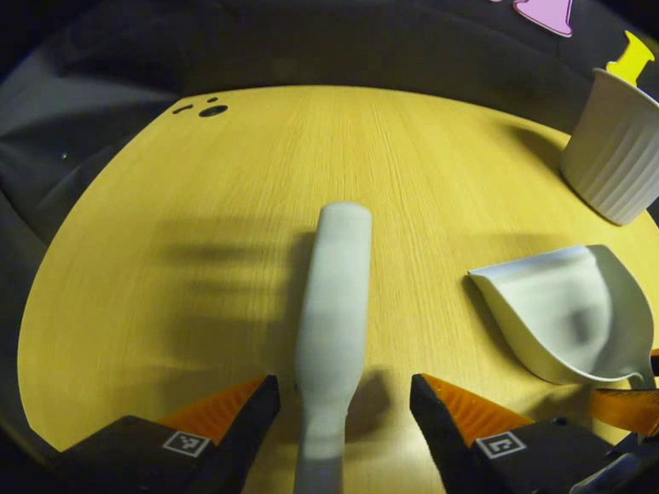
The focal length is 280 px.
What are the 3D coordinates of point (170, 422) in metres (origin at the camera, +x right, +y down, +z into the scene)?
(-0.060, 0.072, 0.068)

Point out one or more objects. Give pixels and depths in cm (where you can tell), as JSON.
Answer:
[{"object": "ribbed white garbage bin", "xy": [627, 152]}, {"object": "small broom", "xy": [331, 322], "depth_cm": 12.3}]

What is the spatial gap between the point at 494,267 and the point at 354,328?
146mm

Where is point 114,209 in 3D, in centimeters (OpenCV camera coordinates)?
(-25.5, -5.4, 24.8)

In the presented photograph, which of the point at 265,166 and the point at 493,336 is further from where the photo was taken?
the point at 265,166

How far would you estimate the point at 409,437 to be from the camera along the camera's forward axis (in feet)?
0.413

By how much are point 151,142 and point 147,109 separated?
213 mm

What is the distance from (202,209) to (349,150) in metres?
0.180

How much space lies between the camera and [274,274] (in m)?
0.199

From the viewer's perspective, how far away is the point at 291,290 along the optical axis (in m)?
0.192

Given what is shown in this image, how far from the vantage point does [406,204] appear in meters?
0.248

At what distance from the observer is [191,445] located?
0.176 feet

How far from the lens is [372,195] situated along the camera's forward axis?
0.254 metres

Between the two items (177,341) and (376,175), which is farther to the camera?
(376,175)

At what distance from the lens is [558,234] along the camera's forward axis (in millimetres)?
229

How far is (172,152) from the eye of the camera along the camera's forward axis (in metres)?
0.313

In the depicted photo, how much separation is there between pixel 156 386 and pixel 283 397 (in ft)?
0.311

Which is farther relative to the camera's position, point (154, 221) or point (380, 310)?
point (154, 221)
